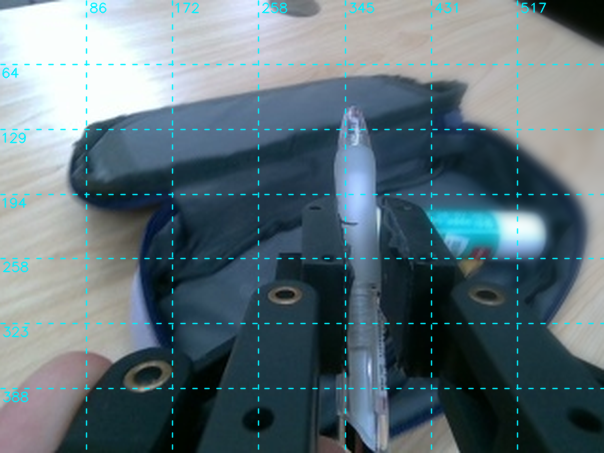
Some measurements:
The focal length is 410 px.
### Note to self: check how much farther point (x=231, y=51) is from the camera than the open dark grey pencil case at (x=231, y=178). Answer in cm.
Taking the open dark grey pencil case at (x=231, y=178) as the reference, point (x=231, y=51) is farther away by 13.7 centimetres.

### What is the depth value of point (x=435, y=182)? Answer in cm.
The scene depth at point (x=435, y=182) is 24.5 centimetres.

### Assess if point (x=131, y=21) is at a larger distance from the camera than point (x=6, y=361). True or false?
true

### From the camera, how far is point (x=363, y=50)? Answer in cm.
The estimated depth of point (x=363, y=50) from the camera is 35.1 centimetres.

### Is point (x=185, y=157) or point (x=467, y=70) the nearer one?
Of point (x=467, y=70) and point (x=185, y=157), the one nearer the lens is point (x=185, y=157).

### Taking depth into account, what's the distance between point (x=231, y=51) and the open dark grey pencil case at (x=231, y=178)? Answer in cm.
In the real scene, point (x=231, y=51) and the open dark grey pencil case at (x=231, y=178) are separated by 18.1 centimetres, point to point.

